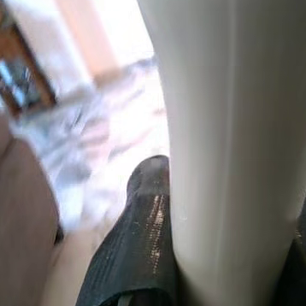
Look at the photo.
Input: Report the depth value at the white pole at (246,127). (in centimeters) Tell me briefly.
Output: The depth of the white pole at (246,127) is 5.7 cm.
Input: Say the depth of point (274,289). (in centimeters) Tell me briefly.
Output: Seen from the camera, point (274,289) lies at a depth of 6.0 cm.
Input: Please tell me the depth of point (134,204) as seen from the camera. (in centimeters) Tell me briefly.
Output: Relative to the camera, point (134,204) sits at a depth of 7.0 cm.
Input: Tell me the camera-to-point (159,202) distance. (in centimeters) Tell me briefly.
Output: In this image, the depth of point (159,202) is roughly 6.7 cm.
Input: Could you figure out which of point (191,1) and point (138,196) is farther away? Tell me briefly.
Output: Between point (191,1) and point (138,196), the greater distance from the camera belongs to point (138,196).
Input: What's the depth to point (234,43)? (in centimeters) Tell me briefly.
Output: Along the camera's viewing axis, point (234,43) is 5.0 cm out.
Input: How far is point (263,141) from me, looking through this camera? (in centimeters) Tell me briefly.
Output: In camera coordinates, point (263,141) has a depth of 5.7 cm.
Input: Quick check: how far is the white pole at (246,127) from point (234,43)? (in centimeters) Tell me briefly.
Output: A string stretched from the white pole at (246,127) to point (234,43) would measure 1.4 cm.
